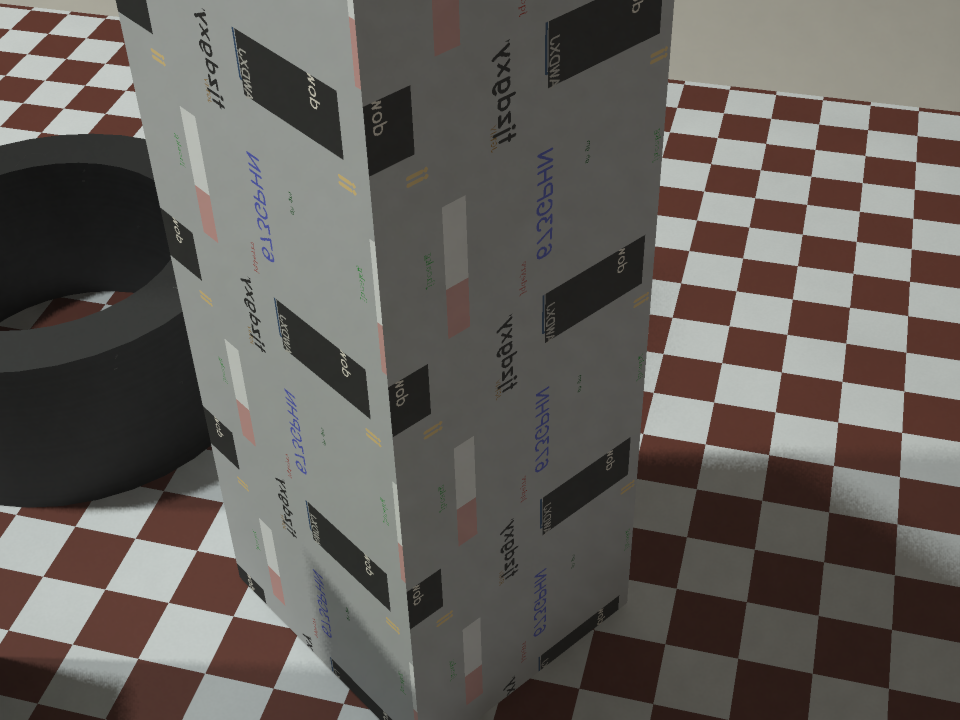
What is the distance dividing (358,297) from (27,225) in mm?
224

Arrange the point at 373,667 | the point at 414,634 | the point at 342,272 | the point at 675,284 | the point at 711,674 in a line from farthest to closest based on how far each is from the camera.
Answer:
the point at 675,284 → the point at 711,674 → the point at 373,667 → the point at 414,634 → the point at 342,272

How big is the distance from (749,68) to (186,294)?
156.3cm

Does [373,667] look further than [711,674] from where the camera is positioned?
No

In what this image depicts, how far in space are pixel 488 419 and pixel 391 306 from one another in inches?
1.69

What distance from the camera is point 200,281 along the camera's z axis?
0.883 feet

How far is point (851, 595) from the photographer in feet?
1.097

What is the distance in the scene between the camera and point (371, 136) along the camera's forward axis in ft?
0.641

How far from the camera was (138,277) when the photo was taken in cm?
42.5

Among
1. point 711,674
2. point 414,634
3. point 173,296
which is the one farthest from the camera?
point 173,296

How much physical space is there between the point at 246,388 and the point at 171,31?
3.09 inches

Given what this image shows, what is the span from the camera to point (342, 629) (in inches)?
11.84

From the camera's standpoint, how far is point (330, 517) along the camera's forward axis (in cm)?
27.5

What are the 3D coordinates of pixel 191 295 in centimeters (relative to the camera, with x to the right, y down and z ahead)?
(-5.8, -1.3, 27.7)

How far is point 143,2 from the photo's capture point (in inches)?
9.06

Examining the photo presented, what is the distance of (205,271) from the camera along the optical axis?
26.5cm

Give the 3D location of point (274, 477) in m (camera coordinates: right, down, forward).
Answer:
(-0.043, 0.025, 0.289)

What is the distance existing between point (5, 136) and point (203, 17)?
12.38 inches

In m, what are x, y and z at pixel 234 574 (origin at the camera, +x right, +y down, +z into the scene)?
(-0.062, 0.054, 0.344)

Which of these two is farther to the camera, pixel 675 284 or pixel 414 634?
pixel 675 284

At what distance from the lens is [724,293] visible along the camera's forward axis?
423 millimetres

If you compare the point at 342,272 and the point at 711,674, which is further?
the point at 711,674

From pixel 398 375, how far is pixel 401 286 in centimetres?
1.8
